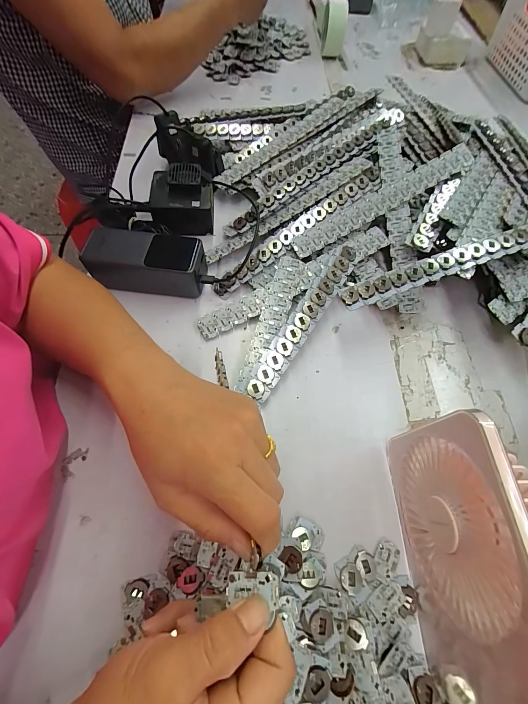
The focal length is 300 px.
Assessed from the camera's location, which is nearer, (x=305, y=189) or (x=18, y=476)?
(x=18, y=476)

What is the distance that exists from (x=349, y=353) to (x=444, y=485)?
0.16 m

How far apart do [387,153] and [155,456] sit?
0.44 metres

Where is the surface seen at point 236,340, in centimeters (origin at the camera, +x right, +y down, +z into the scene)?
(-3.2, -1.3, 34.5)

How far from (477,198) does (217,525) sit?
1.454 ft

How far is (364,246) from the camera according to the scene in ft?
1.20

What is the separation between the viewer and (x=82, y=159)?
0.66 meters

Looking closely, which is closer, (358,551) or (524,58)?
(358,551)

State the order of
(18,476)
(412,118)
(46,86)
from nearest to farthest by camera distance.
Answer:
(18,476)
(412,118)
(46,86)

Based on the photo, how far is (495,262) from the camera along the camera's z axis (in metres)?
0.34

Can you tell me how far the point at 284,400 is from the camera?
0.31 m

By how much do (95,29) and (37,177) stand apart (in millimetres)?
1612

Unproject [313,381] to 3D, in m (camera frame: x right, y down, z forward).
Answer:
(0.054, 0.032, 0.326)

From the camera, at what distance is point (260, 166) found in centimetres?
43.2

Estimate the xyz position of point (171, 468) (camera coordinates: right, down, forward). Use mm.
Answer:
(-52, 65, 168)

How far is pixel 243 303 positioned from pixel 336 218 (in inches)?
6.25

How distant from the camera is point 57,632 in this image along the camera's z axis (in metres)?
0.23

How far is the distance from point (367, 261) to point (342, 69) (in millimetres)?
562

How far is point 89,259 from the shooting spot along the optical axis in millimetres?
330

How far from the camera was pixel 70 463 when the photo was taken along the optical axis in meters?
0.28

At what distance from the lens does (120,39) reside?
0.47 metres

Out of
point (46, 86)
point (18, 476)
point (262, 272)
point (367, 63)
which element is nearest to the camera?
point (18, 476)

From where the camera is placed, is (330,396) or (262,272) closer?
(330,396)
